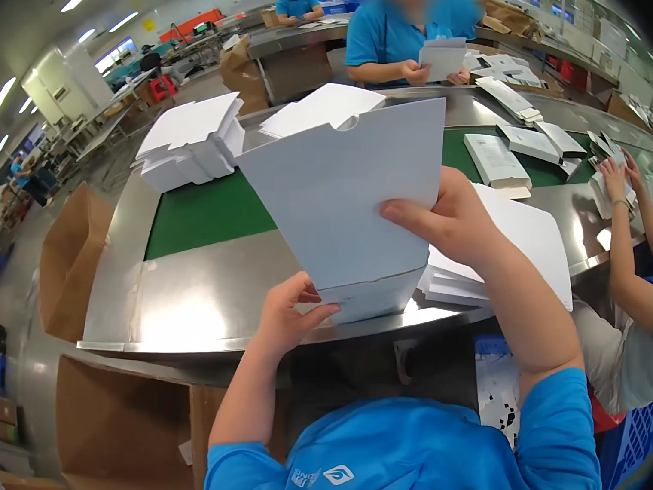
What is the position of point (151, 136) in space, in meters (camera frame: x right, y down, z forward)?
(-0.484, -0.318, 0.578)

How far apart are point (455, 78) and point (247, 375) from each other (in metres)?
0.858

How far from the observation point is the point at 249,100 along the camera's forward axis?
187.9 centimetres

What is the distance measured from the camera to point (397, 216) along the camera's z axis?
6.88 inches

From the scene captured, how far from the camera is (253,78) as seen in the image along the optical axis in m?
1.790

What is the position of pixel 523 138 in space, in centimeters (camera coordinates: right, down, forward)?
(53.1, -29.0, 51.3)

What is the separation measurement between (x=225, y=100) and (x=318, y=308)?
1.820 ft

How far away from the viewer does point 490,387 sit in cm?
78.4

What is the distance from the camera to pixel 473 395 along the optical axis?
1.529ft

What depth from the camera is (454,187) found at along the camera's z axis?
0.570 feet

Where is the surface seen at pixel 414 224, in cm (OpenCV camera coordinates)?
(6.2, -1.5, 17.7)

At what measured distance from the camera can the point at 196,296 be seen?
1.633 ft

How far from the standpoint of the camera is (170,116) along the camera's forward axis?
0.597 m

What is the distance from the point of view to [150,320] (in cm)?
47.8
